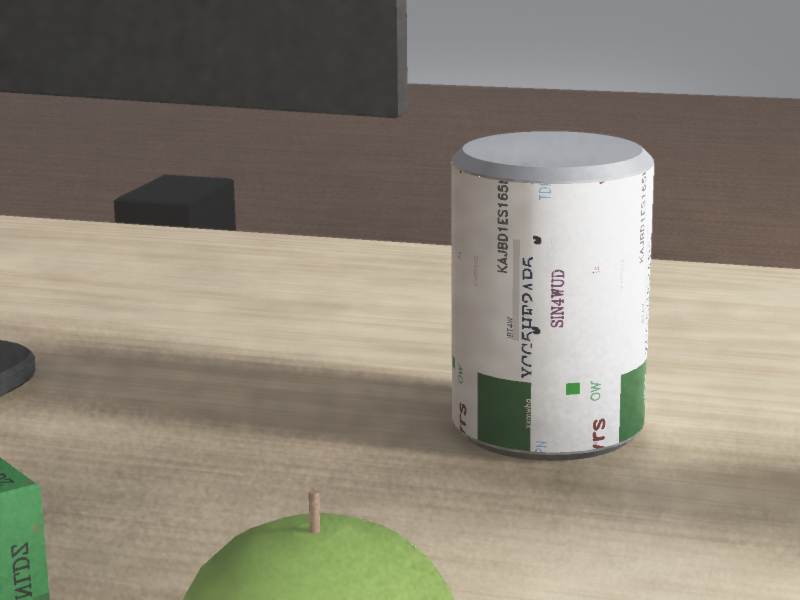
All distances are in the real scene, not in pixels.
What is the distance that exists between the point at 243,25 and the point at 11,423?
8.14 inches

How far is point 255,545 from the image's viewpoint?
0.39 m

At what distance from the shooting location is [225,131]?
441.8cm

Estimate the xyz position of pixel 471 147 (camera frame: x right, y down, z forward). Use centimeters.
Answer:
(2.6, -5.6, 60.6)

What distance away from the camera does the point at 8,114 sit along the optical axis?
4.70 meters

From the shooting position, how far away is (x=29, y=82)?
0.57 metres

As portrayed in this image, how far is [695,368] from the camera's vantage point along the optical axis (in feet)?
2.30

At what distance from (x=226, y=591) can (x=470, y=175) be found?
0.24 metres

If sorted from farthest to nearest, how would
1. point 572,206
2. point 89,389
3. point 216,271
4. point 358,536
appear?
1. point 216,271
2. point 89,389
3. point 572,206
4. point 358,536

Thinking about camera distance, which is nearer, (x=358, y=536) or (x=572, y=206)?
(x=358, y=536)

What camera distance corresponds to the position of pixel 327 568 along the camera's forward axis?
14.83 inches

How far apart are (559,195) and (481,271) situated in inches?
1.65

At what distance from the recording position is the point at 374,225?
3412mm

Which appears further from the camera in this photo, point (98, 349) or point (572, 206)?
point (98, 349)

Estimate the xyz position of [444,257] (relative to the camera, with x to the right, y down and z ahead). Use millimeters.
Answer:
(24, -23, 876)

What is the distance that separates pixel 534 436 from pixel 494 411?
0.68 inches

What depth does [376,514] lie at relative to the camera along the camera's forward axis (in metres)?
0.56

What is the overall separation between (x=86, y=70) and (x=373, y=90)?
0.11m

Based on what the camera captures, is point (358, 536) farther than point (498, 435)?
No

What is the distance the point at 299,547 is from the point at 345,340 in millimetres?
360

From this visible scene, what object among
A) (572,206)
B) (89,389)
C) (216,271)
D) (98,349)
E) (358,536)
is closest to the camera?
(358,536)

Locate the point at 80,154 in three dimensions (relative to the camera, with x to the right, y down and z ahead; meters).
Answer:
(-0.807, -0.368, 4.145)

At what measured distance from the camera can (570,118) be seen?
4.55m
